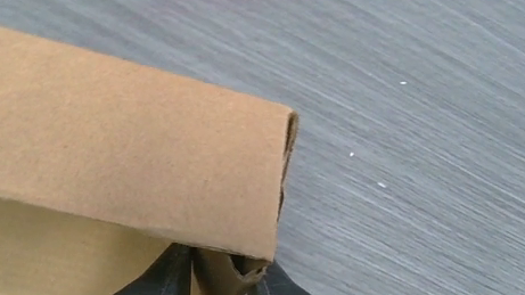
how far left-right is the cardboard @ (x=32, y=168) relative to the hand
Left by 4.0 cm.

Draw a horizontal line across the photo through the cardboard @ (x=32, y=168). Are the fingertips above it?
No.

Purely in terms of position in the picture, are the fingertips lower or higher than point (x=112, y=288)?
Higher.

